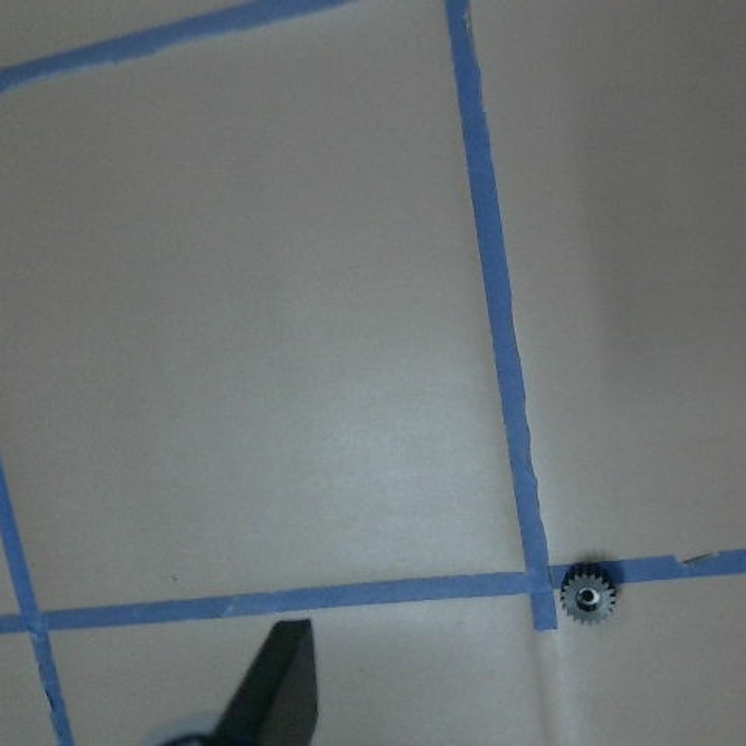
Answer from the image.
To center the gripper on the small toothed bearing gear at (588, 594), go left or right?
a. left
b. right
b
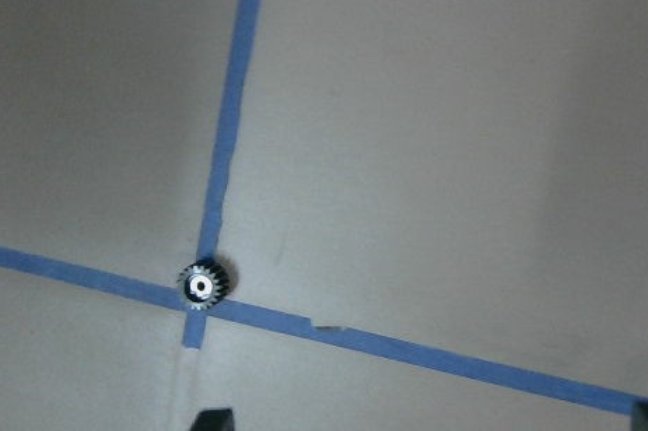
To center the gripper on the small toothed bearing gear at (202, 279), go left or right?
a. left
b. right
a
